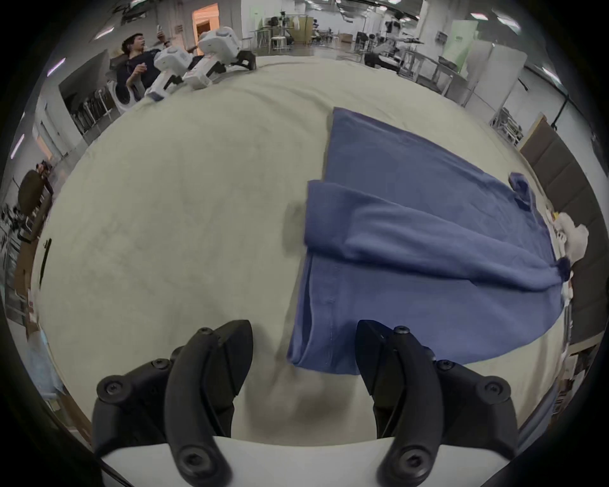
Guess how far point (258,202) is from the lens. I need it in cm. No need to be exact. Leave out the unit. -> 13
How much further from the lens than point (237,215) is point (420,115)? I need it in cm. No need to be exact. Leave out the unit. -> 10
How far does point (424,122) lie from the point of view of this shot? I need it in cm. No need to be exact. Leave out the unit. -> 22
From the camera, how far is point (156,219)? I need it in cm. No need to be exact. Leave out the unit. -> 13
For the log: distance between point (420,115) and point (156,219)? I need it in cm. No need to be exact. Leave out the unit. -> 42
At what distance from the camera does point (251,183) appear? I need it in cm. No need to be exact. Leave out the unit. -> 14
